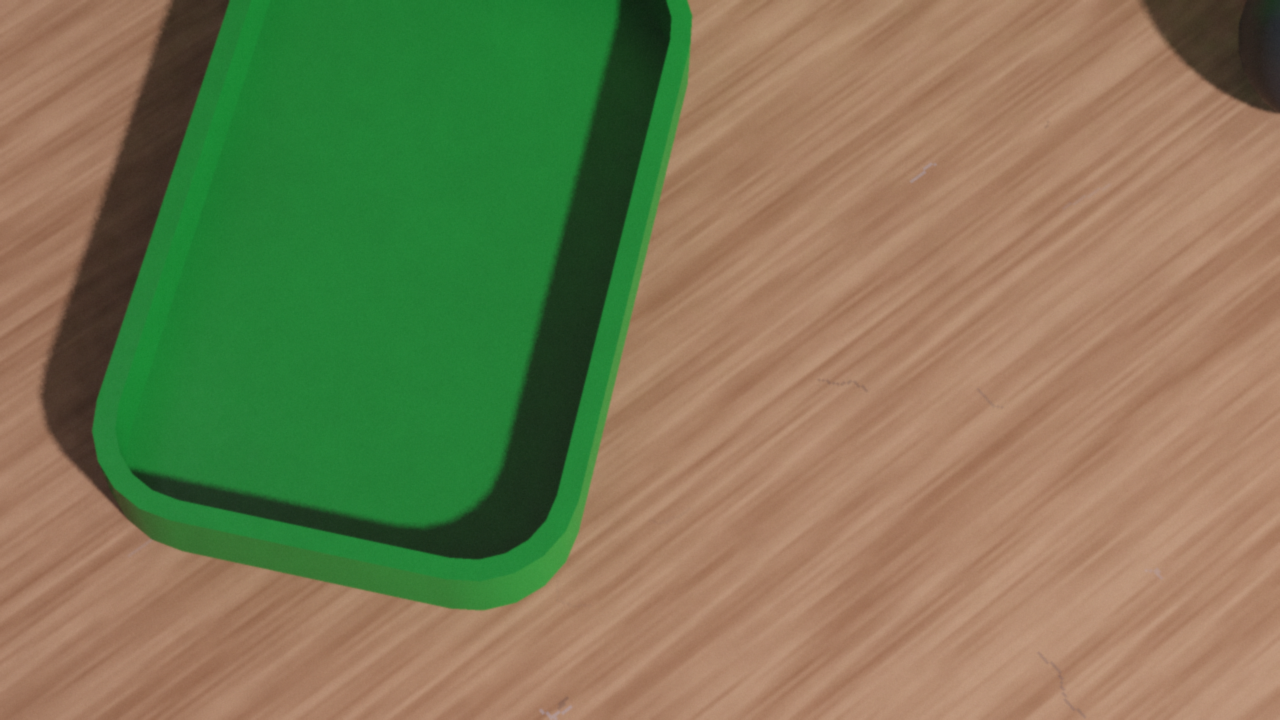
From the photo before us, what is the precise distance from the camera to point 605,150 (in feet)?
2.085

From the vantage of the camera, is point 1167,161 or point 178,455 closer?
point 178,455

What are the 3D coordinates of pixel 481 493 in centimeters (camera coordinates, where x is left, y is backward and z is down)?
(3.6, -59.8, 3.0)

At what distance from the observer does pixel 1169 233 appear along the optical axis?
63.3 cm

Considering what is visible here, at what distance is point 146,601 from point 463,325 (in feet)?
0.315

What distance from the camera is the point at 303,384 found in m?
0.608

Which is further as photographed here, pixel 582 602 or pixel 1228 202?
pixel 1228 202

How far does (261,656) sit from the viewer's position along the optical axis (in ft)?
1.916

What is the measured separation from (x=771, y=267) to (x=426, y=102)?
0.305ft

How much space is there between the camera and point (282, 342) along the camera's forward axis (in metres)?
0.613

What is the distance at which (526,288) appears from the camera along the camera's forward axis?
620mm

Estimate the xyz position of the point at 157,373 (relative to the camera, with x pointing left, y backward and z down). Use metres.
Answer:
(0.111, -0.609, 0.003)

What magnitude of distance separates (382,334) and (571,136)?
68mm

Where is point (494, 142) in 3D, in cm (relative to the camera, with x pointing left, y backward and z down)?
(3.5, -63.6, -5.2)

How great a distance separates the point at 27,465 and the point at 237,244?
2.79 inches

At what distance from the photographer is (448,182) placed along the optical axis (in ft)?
2.070

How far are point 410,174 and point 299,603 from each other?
0.358 ft

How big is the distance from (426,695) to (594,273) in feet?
0.355

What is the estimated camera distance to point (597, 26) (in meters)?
0.650

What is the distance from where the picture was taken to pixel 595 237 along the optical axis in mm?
626

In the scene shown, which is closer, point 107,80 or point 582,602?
point 582,602
